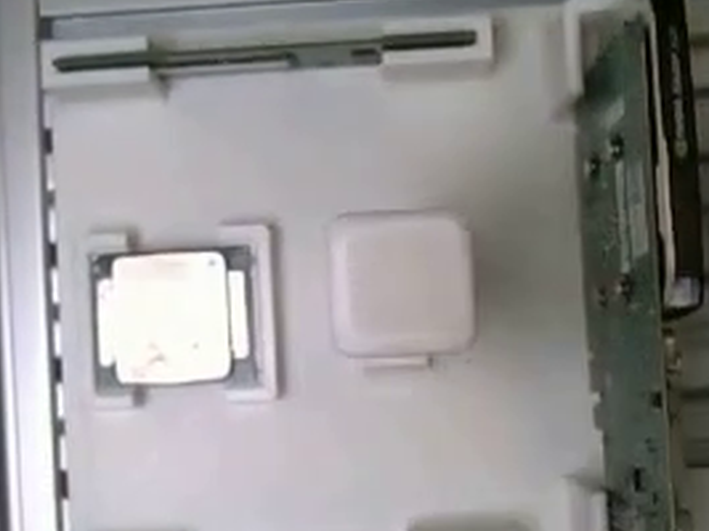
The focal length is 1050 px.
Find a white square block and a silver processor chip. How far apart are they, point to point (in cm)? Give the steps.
White square block: at (404, 282), depth ~ 20.6 cm
Silver processor chip: at (168, 322), depth ~ 34.2 cm
Offset in the image plane ~ 6.8 cm
Depth offset = 34.2 - 20.6 = 13.6 cm
Straight-line distance = sqrt(offset in the image plane**2 + depth offset**2) = sqrt(6.8**2 + 13.6**2) = 15.2 cm
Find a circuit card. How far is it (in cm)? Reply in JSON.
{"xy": [643, 237], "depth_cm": 27.7}
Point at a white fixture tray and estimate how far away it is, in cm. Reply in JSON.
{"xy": [500, 447], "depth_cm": 34.6}
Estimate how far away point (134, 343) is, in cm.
34.2
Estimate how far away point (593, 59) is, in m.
0.316
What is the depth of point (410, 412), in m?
0.348
